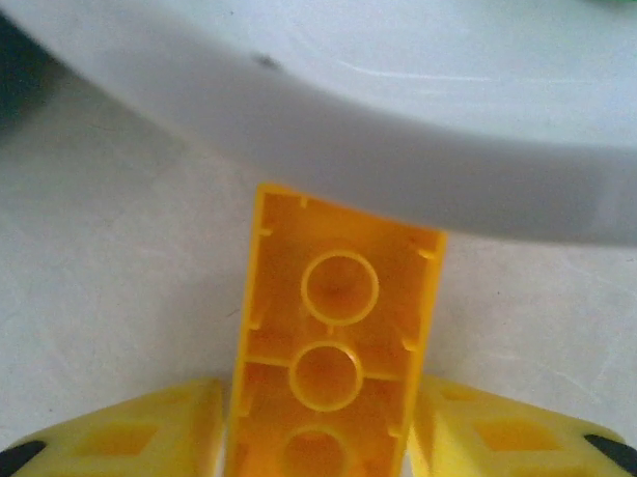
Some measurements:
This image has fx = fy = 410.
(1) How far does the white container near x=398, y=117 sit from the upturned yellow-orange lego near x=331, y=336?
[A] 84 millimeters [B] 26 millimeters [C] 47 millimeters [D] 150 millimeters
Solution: C
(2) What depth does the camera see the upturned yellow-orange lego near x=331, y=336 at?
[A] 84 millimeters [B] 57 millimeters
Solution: A
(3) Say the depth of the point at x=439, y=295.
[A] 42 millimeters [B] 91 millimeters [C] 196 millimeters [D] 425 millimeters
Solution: B
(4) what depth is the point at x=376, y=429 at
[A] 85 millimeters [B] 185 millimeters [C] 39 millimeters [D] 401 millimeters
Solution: A
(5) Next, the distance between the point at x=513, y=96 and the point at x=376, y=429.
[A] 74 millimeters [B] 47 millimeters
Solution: A
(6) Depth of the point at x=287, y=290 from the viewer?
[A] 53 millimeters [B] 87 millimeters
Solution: B
